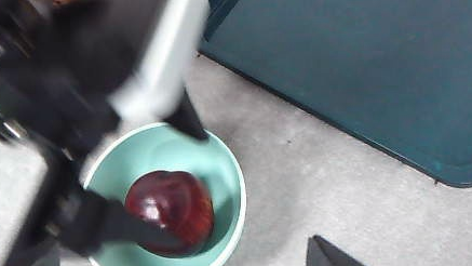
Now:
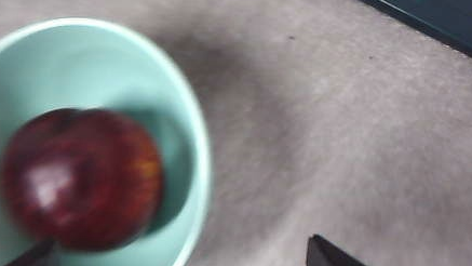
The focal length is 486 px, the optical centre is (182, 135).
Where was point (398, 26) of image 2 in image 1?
[349, 137]
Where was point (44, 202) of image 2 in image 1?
[155, 215]
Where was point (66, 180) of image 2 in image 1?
[166, 203]
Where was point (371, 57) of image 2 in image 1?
[333, 154]
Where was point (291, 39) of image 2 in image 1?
[288, 142]
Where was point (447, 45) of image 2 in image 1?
[376, 149]
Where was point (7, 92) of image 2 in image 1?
[128, 160]
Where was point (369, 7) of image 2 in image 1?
[333, 126]
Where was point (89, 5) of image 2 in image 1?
hidden
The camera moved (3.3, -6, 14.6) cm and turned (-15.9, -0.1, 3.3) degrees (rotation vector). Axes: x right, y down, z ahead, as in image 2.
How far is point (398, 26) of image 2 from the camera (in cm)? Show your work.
Match in image 1: (349, 137)
Lens distortion: small
Without the rotation = (349, 137) rotated by (15.9, 0.1, -3.3) degrees = (353, -12)
Shift in x = 353 − 398 = -45 px
Pixels from centre = 353 − 182 = 171 px
Depth = (focal length × move right − pixels from centre × move ahead) / shift = (486 × 3.3 − 171 × 14.6) / (-45) = (1603.8 − 2496.6) / (-45) = -892.8 / (-45) = 19.8 cm
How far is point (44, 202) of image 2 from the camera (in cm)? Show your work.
Match in image 1: (155, 215)
Lens distortion: small
Without the rotation = (155, 215) rotated by (15.9, 0.1, -3.3) degrees = (157, 81)
Shift in y = 81 − 202 = -121 px
Pixels from centre = 81 − 135 = -54 px
Depth = (focal length × move down − pixels from centre × move ahead) / shift = (486 × (-6) − (-54) × 14.6) / (-121) = (-2916 − (-788.4)) / (-121) = -2127.6 / (-121) = 17.6 cm
